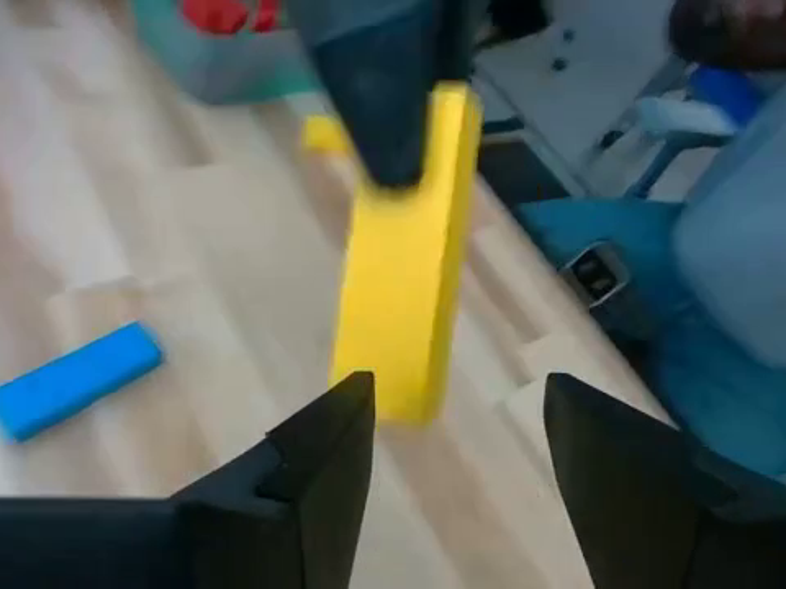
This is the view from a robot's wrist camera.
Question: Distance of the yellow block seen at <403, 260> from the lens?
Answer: 130 millimetres.

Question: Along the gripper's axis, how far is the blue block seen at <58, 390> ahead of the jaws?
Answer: 128 millimetres.

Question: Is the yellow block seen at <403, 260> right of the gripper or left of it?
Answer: Left.

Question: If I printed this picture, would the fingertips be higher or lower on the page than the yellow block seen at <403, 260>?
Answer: Lower.

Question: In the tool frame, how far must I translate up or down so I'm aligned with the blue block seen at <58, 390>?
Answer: 73 millimetres down.

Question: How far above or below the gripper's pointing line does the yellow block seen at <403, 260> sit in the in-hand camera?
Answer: 20 millimetres up.

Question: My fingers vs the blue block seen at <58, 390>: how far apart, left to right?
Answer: 182 millimetres to the left.

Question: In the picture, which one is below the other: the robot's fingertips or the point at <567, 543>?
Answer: The point at <567, 543>.

